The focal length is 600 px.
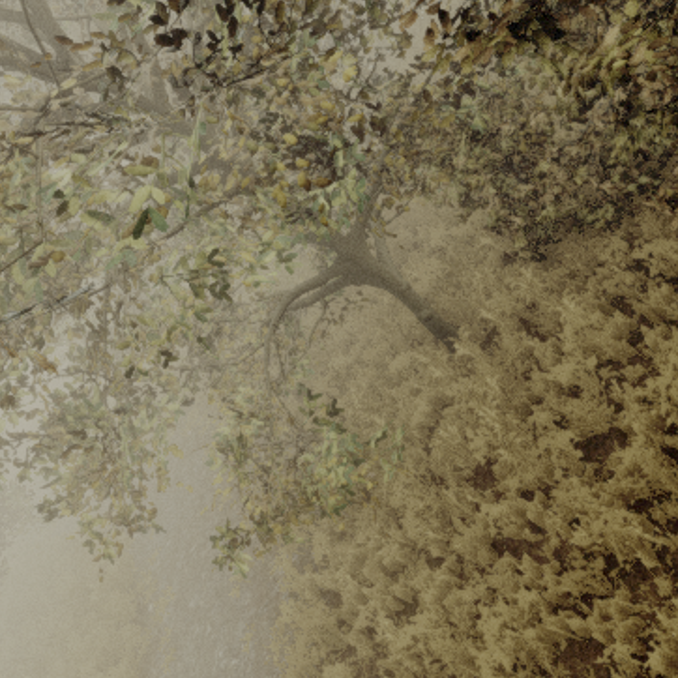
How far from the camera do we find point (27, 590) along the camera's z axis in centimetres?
1785

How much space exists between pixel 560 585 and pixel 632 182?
4.53m

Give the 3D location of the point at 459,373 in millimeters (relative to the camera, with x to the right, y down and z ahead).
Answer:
(1677, 434, 8811)

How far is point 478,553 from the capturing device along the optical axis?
6.80 m

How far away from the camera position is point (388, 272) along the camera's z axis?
27.8ft

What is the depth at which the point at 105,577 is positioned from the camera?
50.3 feet

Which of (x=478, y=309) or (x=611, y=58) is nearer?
(x=611, y=58)

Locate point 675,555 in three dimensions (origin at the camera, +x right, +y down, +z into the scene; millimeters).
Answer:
(2865, 1816, 5672)

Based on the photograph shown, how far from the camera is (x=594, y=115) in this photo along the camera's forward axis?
7364mm

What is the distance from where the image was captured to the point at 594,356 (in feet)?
22.1

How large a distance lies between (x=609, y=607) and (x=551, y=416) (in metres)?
1.94

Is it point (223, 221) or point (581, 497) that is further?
point (581, 497)

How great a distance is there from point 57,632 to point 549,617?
12.7m

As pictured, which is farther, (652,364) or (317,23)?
(652,364)

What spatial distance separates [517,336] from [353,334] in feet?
14.3

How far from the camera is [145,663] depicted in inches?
462

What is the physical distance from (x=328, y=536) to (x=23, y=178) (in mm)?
6890

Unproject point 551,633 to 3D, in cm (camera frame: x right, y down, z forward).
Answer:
(190, 264, 599)

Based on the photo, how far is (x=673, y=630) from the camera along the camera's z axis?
17.3ft

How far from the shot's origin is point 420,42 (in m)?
19.1

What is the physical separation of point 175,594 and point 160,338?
9.27 metres

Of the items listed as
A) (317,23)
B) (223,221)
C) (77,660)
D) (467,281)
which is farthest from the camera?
(77,660)

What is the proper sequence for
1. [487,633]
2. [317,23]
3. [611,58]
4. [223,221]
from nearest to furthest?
[611,58]
[317,23]
[223,221]
[487,633]
